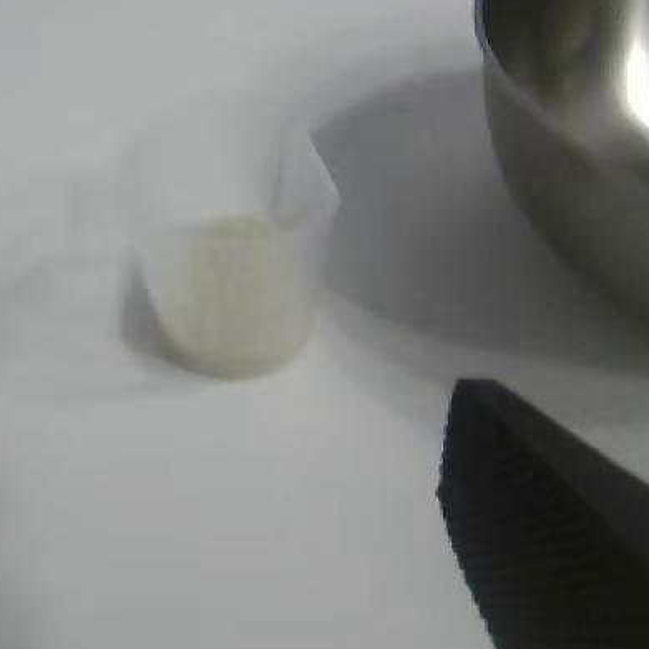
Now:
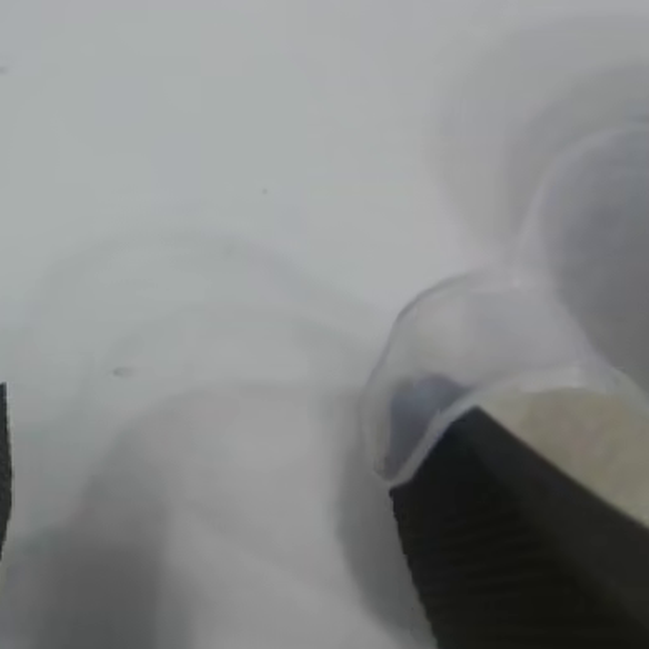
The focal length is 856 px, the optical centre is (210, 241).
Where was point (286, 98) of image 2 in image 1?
[140, 83]
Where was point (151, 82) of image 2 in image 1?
[55, 83]
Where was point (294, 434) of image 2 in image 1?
[105, 275]
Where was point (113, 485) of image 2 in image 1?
[2, 306]
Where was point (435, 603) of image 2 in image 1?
on the gripper
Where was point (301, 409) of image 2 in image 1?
[111, 262]
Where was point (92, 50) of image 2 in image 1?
[20, 67]
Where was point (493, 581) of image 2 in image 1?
on the gripper
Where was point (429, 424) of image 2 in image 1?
on the gripper
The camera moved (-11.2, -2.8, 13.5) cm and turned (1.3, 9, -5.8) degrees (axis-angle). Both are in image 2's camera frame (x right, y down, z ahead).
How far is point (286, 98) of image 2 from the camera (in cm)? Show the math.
Same point in image 1: (140, 83)
Lens distortion: small
Without the rotation = (140, 83) rotated by (-1.3, -9, 5.8) degrees = (18, 86)
Disparity in x = 18 − 286 = -268 px
Pixels from centre = 18 − 210 = -192 px
Depth = (focal length × move right − pixels from centre × move ahead) ÷ disparity = (856 × (-11.2) − (-192) × 13.5) ÷ (-268) = (-9587.2 − (-2592)) ÷ (-268) = -6995.2 ÷ (-268) = 26.1 cm
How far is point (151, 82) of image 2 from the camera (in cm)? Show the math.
Same point in image 1: (55, 83)
Lens distortion: small
Without the rotation = (55, 83) rotated by (-1.3, -9, 5.8) degrees = (-71, 75)
Disparity in x = -71 − 151 = -222 px
Pixels from centre = -71 − 210 = -281 px
Depth = (focal length × move right − pixels from centre × move ahead) ÷ disparity = (856 × (-11.2) − (-281) × 13.5) ÷ (-222) = (-9587.2 − (-3793.5)) ÷ (-222) = -5793.7 ÷ (-222) = 26.1 cm
